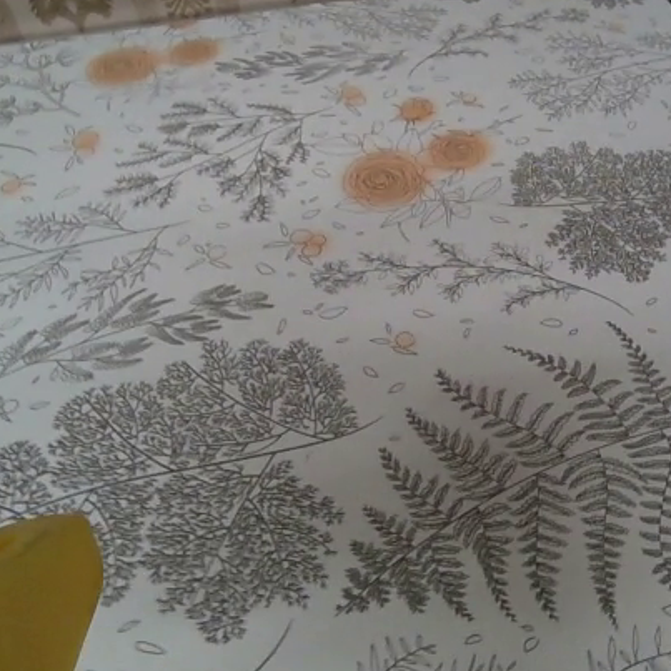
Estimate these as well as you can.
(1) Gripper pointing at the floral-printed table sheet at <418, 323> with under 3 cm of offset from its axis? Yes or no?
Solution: no
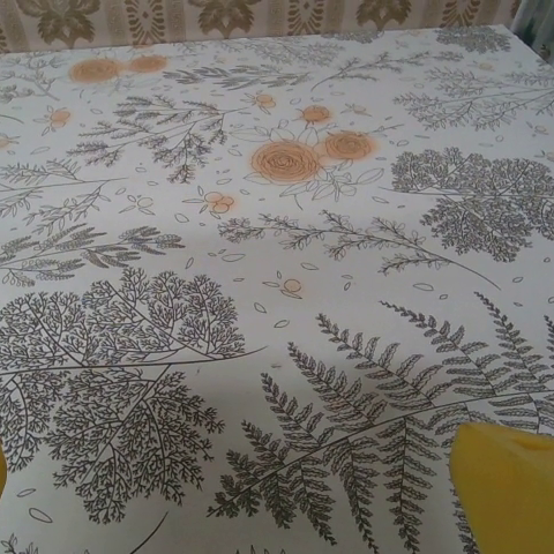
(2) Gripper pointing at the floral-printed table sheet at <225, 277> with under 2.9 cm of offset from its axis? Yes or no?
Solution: yes
